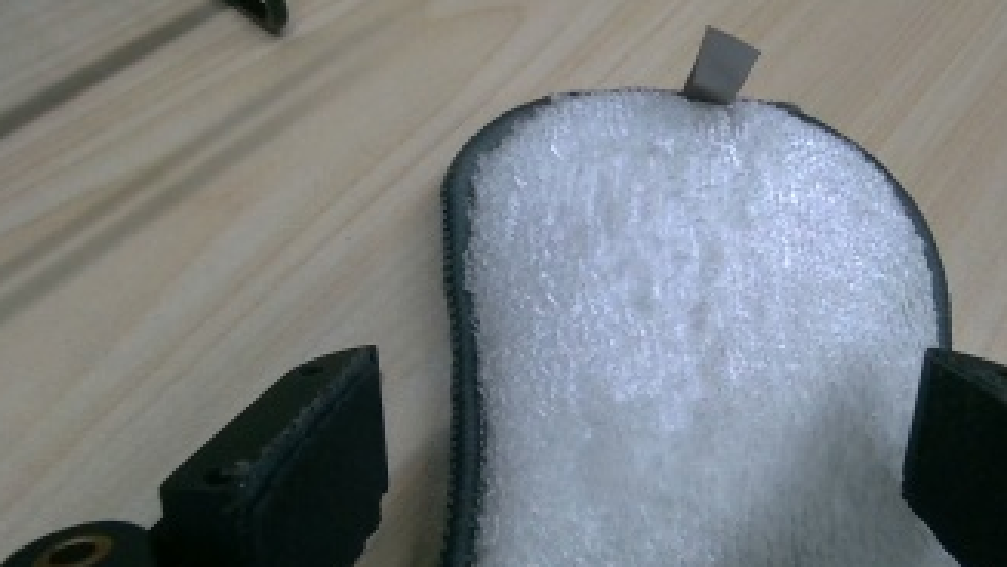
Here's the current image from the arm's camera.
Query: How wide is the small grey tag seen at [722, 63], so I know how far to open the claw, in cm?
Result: 1.0 centimetres
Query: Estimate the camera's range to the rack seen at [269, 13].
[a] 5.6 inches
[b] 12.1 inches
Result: a
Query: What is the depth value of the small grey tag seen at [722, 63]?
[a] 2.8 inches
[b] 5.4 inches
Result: b
